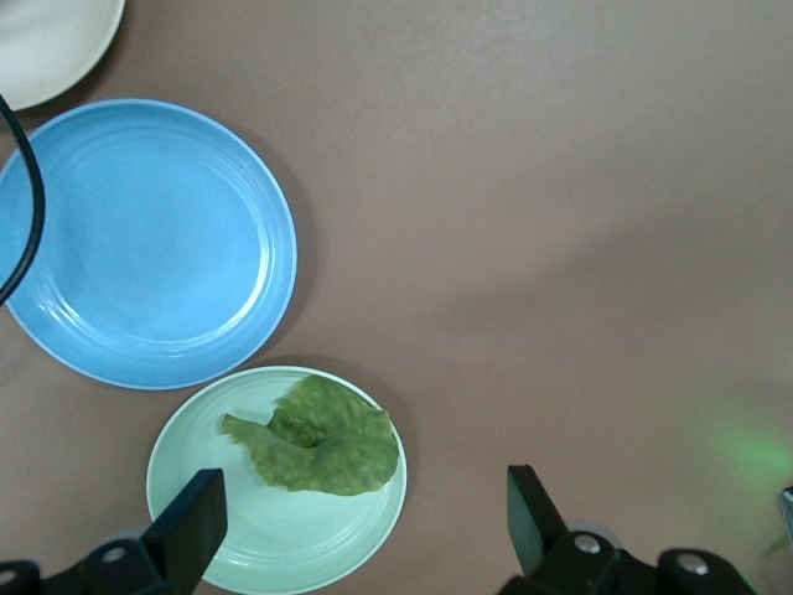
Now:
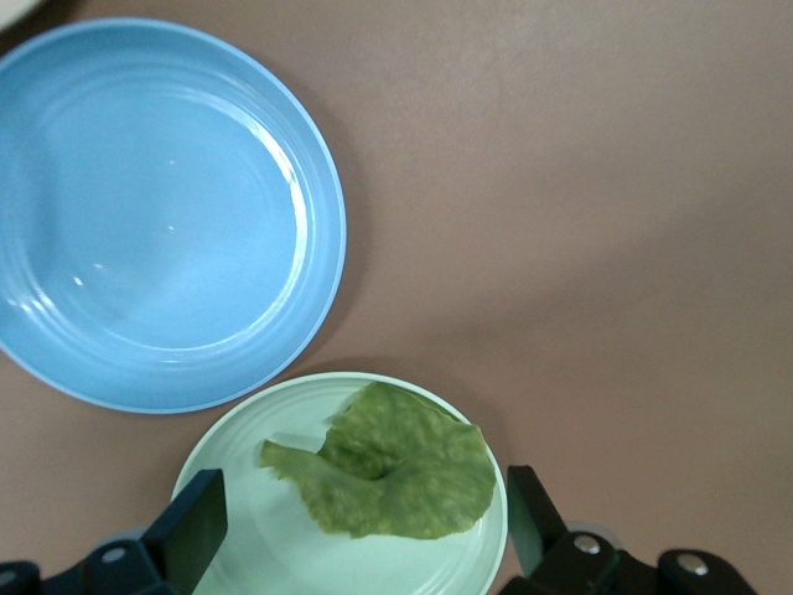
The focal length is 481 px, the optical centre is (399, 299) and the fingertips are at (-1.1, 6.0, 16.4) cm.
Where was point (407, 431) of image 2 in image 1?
[335, 413]
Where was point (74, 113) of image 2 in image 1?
[94, 160]
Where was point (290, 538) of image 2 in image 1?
[241, 489]
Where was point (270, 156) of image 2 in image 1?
[242, 201]
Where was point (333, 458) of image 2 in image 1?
[277, 430]
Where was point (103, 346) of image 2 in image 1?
[107, 338]
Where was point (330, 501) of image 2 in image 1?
[273, 462]
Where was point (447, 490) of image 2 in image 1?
[364, 459]
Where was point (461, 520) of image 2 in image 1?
[373, 482]
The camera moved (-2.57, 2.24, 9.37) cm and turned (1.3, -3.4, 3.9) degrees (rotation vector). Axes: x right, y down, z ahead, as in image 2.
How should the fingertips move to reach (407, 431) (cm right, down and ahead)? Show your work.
In image 1: (335, 413)
Lens distortion: small
Without the rotation = (335, 413) rotated by (-1.3, 3.4, -3.9) degrees = (372, 427)
Shift in x = 372 - 407 = -35 px
Pixels from centre = 372 - 399 = -27 px
Depth = (focal length * move right - pixels from centre * move ahead) / shift = (481 * (-2.57) - (-27) * 9.37) / (-35) = (-1236.17 - (-252.99)) / (-35) = -983.18 / (-35) = 28.1 cm
Right of the camera = (x - centre x) * depth / focal length = (407 - 399) * 28.1 / 481 = 0.5 cm
Down from the camera = (y - centre y) * depth / focal length = (431 - 299) * 28.1 / 481 = 7.7 cm
Offset = (right, down, depth) - fingertips = (0.5, 7.7, 28.1) - (-1.1, 6.0, 16.4) = (1.6, 1.7, 11.7) cm
Between the fingers? no
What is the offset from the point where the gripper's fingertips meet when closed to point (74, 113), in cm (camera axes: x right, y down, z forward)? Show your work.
In image 1: (94, 160)
Lens distortion: small
Without the rotation = (94, 160) rotated by (-1.3, 3.4, -3.9) degrees = (126, 196)
Shift in y = 196 - 113 = 83 px
Pixels from centre = 196 - 299 = -103 px
Depth = (focal length * move down - pixels from centre * move ahead) / shift = (481 * 2.24 - (-103) * 9.37) / 83 = (1077.44 - (-965.11)) / 83 = 2042.55 / 83 = 24.6 cm
Right of the camera ≈ -16.8 cm
Down from the camera ≈ -9.6 cm
Offset = (right, down, depth) - fingertips = (-16.8, -9.6, 24.6) - (-1.1, 6.0, 16.4) = (-15.7, -15.6, 8.2) cm
Between the fingers? no
